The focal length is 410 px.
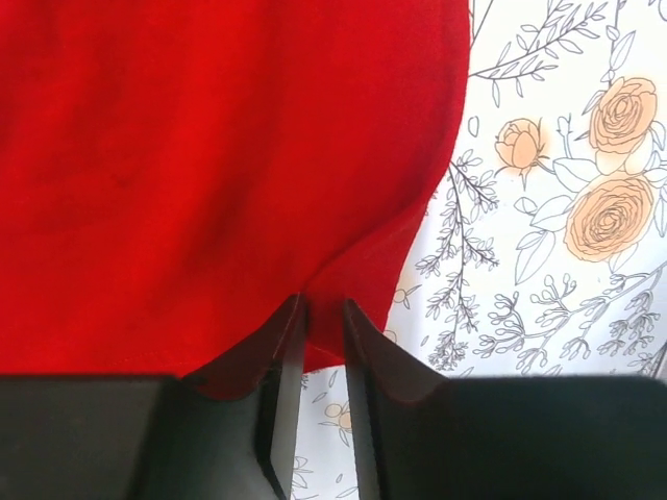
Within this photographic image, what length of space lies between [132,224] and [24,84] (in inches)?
1.87

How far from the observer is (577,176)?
0.154m

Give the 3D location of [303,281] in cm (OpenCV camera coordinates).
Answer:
(-0.8, 1.0, 15.2)

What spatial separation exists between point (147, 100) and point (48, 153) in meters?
0.034

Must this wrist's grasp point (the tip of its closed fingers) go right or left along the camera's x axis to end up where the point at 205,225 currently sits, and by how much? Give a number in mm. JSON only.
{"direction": "left", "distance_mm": 39}

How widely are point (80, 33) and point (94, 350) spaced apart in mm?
107

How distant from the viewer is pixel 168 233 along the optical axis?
137 mm

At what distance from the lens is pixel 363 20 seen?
11.8 cm

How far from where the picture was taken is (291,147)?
131 millimetres

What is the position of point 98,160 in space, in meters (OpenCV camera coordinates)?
(-0.069, -0.028, 0.123)

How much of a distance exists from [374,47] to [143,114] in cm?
7.1

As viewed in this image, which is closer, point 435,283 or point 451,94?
point 451,94

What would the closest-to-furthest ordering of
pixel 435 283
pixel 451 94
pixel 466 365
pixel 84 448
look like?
pixel 84 448 → pixel 451 94 → pixel 435 283 → pixel 466 365

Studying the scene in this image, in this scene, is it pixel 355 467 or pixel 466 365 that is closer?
pixel 355 467

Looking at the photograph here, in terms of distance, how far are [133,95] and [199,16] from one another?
0.029m

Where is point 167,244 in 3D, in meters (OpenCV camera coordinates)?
(-0.054, -0.003, 0.139)

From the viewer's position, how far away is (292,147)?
13.1cm

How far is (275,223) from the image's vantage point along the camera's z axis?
0.464 feet

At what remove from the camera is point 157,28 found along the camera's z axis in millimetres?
111

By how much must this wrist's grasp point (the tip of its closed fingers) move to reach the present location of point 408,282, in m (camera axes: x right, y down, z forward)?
(0.034, -0.006, 0.014)

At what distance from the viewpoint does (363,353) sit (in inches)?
3.55

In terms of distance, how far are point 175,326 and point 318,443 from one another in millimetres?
94

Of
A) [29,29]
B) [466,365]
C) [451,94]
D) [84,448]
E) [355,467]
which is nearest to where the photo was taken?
[84,448]

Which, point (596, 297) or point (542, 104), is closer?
point (542, 104)

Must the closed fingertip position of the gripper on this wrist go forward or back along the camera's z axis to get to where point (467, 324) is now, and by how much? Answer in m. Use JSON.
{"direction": "forward", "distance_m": 0.029}

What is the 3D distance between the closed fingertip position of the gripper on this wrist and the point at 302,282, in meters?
0.011

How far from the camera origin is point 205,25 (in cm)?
11.2
